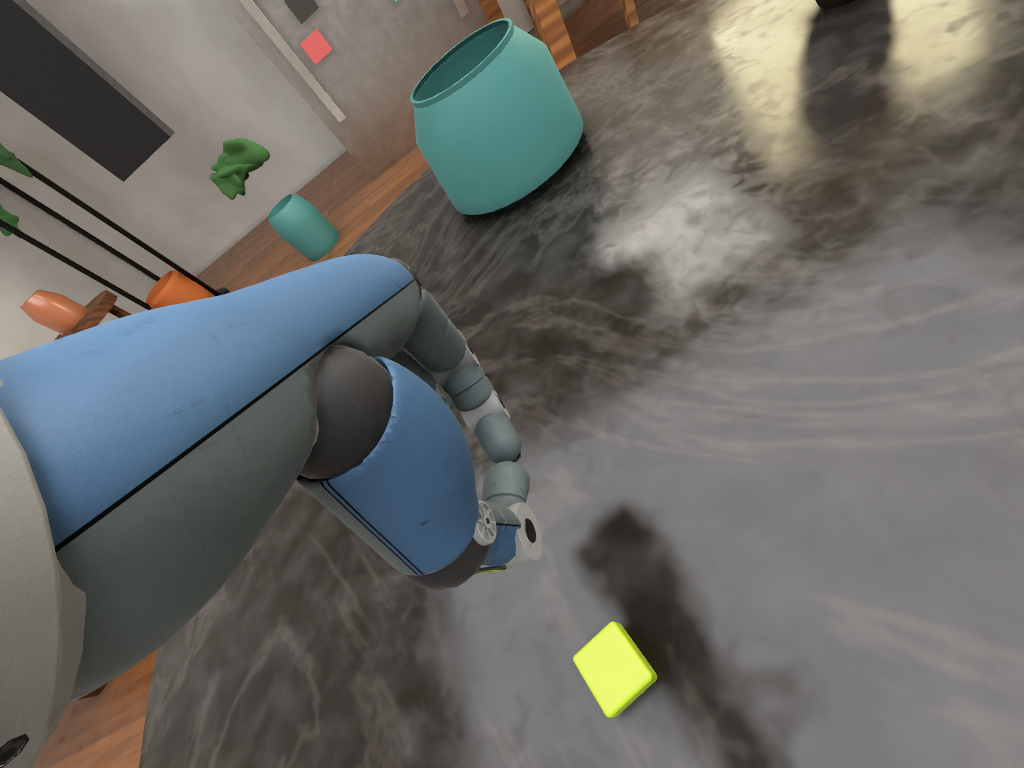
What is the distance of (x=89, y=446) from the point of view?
0.061 meters

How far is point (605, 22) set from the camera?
2121 mm

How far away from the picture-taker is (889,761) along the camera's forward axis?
0.211 m

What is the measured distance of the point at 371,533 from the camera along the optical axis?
0.129 m

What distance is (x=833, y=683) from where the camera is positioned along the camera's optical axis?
0.770 feet

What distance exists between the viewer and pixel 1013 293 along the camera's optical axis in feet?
0.939

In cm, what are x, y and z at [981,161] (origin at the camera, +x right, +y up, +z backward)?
(38.7, 18.3, -34.3)

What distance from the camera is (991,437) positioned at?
0.835ft

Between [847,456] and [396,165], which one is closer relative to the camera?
[847,456]

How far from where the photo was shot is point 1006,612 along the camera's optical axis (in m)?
0.217

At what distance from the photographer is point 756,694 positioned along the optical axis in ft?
0.813

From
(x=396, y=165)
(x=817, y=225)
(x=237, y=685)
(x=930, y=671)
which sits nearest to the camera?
(x=930, y=671)

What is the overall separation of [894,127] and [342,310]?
1.802 feet

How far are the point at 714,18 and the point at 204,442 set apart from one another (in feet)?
3.035

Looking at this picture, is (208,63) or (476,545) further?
(208,63)

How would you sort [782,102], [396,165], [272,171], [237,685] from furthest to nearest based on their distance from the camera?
[272,171] > [396,165] > [782,102] > [237,685]

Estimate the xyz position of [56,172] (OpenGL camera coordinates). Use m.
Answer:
(-3.318, 1.541, -3.032)

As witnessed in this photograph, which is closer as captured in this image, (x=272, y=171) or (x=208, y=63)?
(x=208, y=63)

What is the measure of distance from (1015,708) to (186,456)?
35.6 centimetres

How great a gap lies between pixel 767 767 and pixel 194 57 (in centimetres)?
420.8

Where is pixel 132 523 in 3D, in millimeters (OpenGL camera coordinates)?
(-58, -21, -63)

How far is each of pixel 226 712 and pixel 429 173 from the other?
38.00 inches

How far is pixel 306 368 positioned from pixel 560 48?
1.727 m
